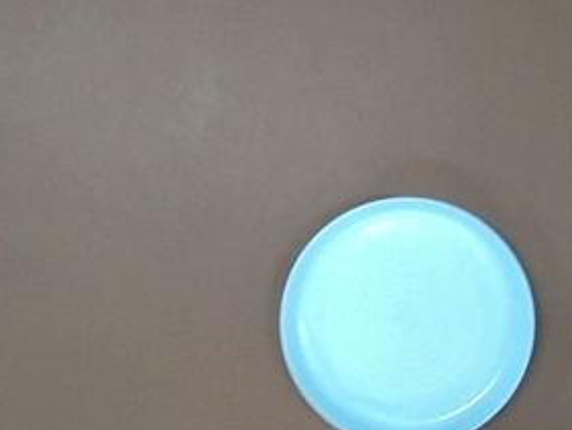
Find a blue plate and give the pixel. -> column 408, row 323
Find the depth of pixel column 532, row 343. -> roughly 557 millimetres
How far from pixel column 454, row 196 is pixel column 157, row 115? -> roughly 238 millimetres
